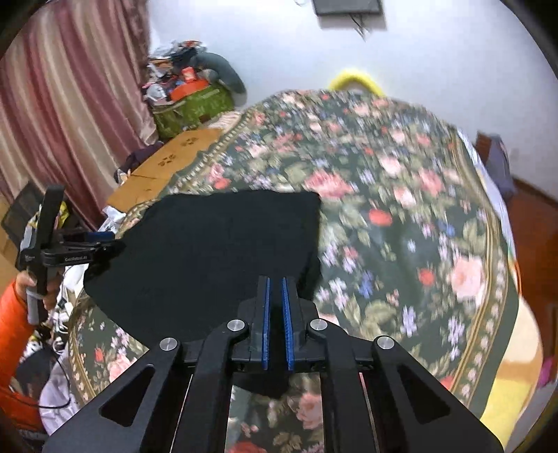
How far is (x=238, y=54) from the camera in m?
1.226

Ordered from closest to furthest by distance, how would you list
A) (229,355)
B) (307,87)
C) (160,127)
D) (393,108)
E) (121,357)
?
(229,355) → (121,357) → (393,108) → (307,87) → (160,127)

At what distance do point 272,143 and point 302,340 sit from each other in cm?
60.8

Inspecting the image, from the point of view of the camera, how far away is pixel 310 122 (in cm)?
56.1

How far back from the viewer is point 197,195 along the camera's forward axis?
1.112ft

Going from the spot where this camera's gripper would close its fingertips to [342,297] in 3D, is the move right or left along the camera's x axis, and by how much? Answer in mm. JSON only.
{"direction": "right", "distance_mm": 68}

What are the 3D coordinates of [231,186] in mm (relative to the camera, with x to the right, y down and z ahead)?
(-66, -74, 345)

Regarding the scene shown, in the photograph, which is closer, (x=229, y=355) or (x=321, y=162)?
(x=229, y=355)

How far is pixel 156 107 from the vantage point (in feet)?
4.565

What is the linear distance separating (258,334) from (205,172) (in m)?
0.552

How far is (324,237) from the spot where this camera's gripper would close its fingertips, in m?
0.121

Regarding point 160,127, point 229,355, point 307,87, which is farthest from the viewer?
point 160,127

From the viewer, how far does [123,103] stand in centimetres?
124.1

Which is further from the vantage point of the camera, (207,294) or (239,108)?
(239,108)

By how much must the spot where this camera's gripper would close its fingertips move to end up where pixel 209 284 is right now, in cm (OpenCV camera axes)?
(-6.2, 1.6, 7.2)

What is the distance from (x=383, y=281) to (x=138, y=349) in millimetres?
261

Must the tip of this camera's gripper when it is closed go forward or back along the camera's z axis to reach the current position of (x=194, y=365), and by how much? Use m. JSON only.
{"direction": "back", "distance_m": 0.066}

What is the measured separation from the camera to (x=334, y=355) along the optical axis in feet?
0.201

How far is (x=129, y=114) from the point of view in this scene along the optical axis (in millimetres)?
1328

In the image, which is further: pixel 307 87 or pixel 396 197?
pixel 307 87

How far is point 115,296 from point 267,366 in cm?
23.9

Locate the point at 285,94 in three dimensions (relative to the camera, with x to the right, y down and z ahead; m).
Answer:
(0.049, -0.505, 0.680)

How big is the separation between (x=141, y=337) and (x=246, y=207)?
0.646 ft

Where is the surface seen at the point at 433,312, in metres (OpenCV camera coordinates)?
(0.172, 0.086, 0.170)

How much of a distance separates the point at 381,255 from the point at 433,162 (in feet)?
1.087

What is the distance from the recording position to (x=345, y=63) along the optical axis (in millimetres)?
1009

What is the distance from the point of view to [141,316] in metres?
0.181
